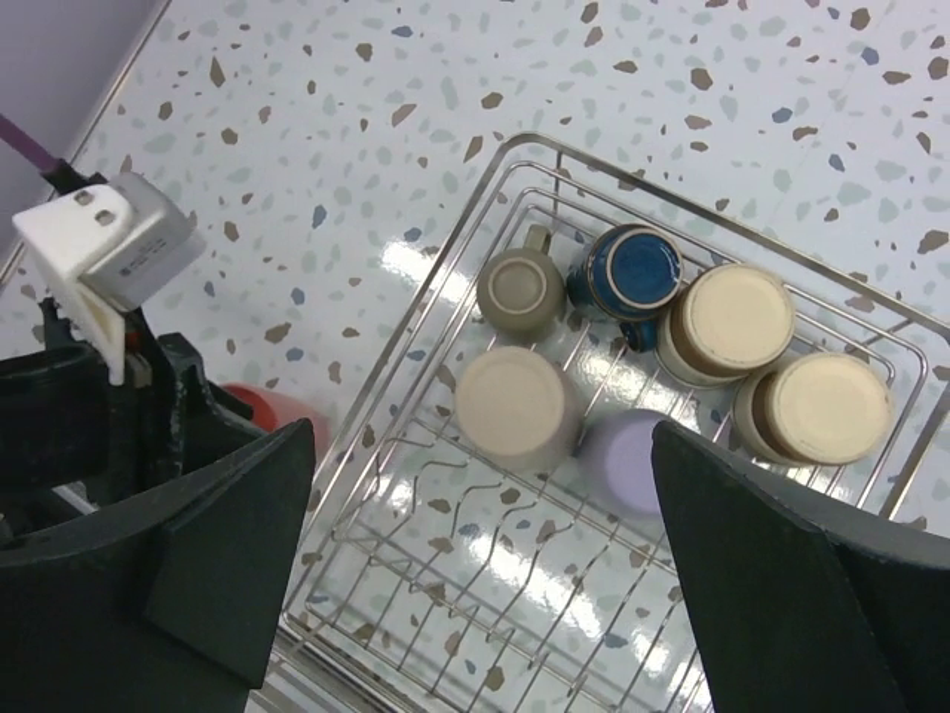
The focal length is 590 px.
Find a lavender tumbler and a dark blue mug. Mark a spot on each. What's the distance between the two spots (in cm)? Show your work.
Lavender tumbler: at (618, 441), depth ≈ 32.6 cm
Dark blue mug: at (625, 278), depth ≈ 36.2 cm
Gap in the image plane ≈ 9.7 cm
Depth gap = 36.2 − 32.6 = 3.6 cm
Straight-line distance = √(gap in the image plane² + depth gap²) = √(9.7² + 3.6²) = 10.3 cm
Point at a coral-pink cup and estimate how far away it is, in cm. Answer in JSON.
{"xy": [275, 409], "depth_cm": 39.6}
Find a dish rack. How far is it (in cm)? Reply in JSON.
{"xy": [460, 583], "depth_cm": 46.3}
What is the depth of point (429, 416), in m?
0.481
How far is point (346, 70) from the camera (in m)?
0.527
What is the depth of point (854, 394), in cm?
32.9
